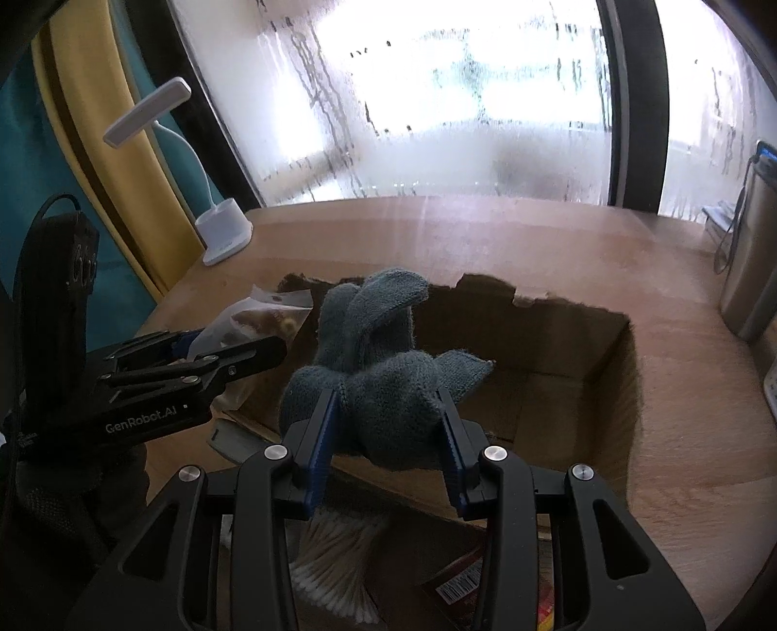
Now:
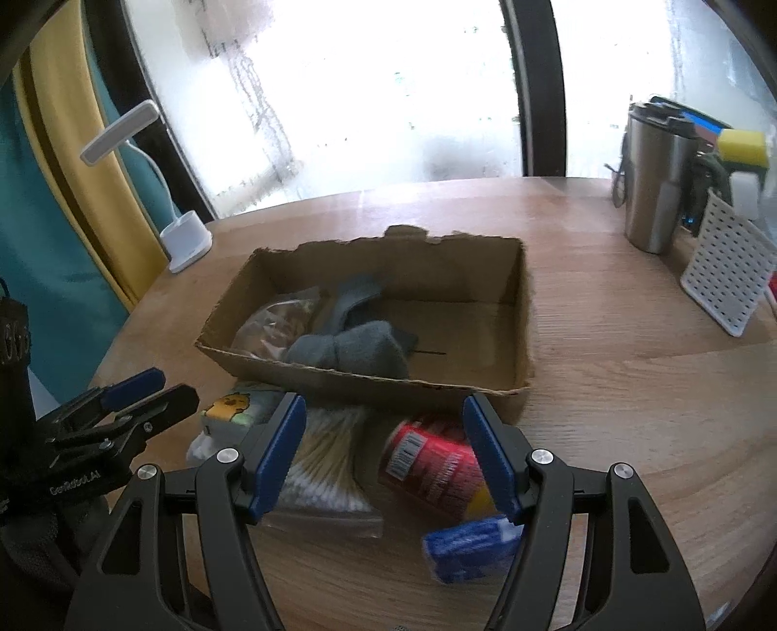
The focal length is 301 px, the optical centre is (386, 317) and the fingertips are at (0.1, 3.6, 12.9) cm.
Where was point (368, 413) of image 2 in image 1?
[393, 524]
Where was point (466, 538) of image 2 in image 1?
out of view
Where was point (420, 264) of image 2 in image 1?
[498, 324]
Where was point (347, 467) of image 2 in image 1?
[359, 578]
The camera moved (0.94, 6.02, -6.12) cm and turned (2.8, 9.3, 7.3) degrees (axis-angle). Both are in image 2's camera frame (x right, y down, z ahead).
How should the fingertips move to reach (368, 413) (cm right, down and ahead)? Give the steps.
Same point in image 1: (393, 524)
Lens distortion: too large to triangulate
Depth ≈ 19.8 cm
Right of the camera ≈ -1.2 cm
Down from the camera ≈ 6.6 cm
Offset = (right, down, depth) - fingertips = (-1.2, 6.6, 19.8) - (0.1, 3.6, 12.9) = (-1.3, 3.0, 6.9) cm
Between the fingers? no
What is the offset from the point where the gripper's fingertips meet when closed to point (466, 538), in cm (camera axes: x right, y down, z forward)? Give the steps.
Same point in image 1: out of view, so can't triangulate
Depth ≈ 10.4 cm
Right of the camera ≈ 3.6 cm
Down from the camera ≈ 9.9 cm
Offset = (right, down, depth) - fingertips = (3.6, 9.9, 10.4) - (0.1, 3.6, 12.9) = (3.5, 6.3, -2.5) cm
Between the fingers? no
